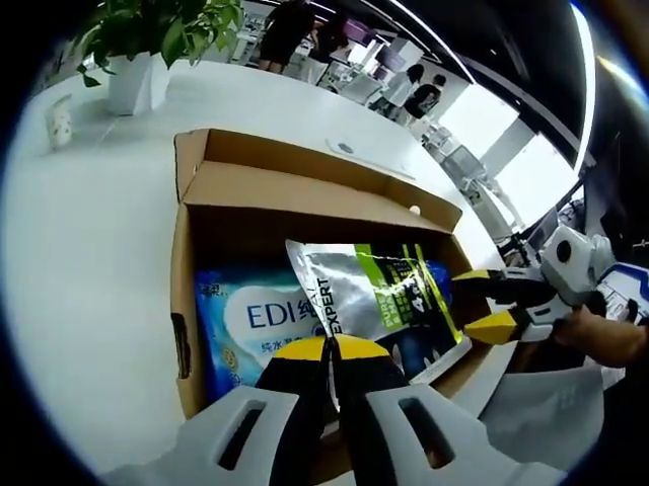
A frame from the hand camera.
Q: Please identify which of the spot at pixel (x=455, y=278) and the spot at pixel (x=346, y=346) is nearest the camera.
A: spot at pixel (x=346, y=346)
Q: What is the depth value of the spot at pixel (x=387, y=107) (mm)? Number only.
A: 2984
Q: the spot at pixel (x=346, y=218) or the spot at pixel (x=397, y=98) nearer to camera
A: spot at pixel (x=346, y=218)
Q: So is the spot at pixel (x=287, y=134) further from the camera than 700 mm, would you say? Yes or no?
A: No.
